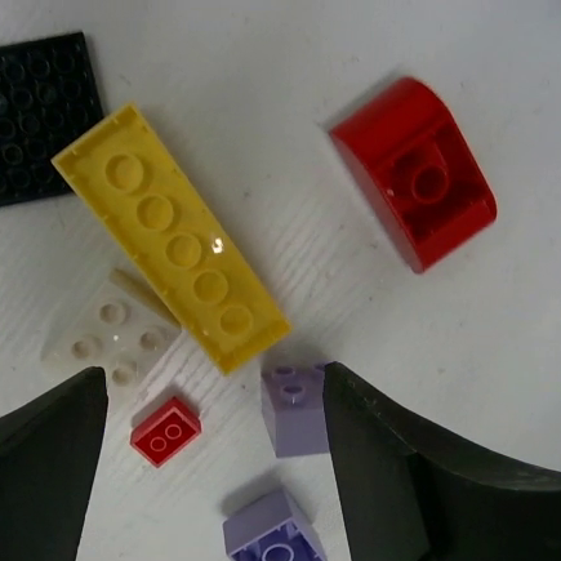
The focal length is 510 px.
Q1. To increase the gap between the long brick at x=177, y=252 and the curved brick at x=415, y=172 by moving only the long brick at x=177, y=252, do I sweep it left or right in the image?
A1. left

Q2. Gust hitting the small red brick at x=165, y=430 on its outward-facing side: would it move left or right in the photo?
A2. right

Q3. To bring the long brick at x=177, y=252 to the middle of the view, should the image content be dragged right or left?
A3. right

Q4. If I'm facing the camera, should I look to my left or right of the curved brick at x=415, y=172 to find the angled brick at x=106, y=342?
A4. right

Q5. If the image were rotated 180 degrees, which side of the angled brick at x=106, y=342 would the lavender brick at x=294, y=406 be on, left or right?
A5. left

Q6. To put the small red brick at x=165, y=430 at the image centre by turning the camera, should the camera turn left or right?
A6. left

